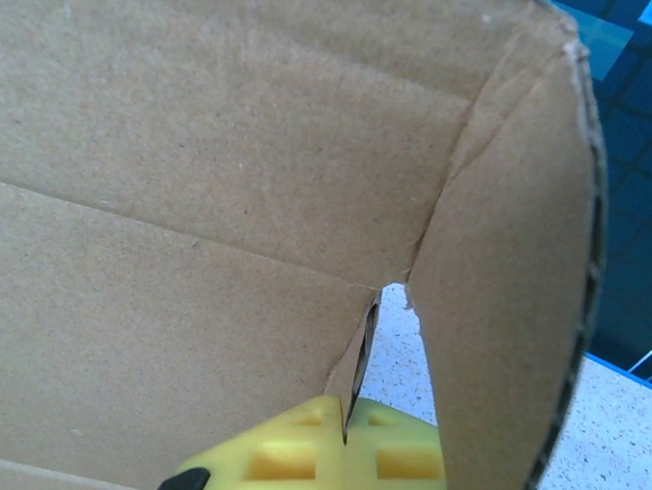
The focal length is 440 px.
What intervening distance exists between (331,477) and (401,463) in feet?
0.05

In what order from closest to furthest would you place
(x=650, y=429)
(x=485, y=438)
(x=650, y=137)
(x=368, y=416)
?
(x=485, y=438)
(x=368, y=416)
(x=650, y=137)
(x=650, y=429)

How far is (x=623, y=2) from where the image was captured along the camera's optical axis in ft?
0.93

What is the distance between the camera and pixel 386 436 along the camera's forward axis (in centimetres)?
7.2

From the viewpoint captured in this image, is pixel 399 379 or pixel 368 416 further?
pixel 399 379

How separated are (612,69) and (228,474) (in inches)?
14.03

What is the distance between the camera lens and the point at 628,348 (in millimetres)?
397

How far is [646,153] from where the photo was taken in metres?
0.32

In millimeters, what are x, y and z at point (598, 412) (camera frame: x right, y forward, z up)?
(221, 345, -136)

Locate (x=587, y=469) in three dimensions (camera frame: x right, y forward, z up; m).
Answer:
(0.186, 0.302, -0.160)

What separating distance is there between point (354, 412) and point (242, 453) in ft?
0.07

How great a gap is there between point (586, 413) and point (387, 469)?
0.35 metres

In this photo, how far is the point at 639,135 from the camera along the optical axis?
1.029ft

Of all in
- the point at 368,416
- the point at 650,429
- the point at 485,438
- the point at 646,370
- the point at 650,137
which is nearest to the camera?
the point at 485,438

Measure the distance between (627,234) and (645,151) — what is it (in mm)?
70

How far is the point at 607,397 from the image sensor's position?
1.183 ft

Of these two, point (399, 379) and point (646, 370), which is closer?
point (399, 379)

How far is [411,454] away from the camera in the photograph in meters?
0.07

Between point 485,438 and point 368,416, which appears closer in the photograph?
point 485,438

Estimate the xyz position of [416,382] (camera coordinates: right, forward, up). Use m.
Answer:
(0.067, 0.323, -0.102)

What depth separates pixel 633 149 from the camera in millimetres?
319

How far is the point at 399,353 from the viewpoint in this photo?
1.118 feet
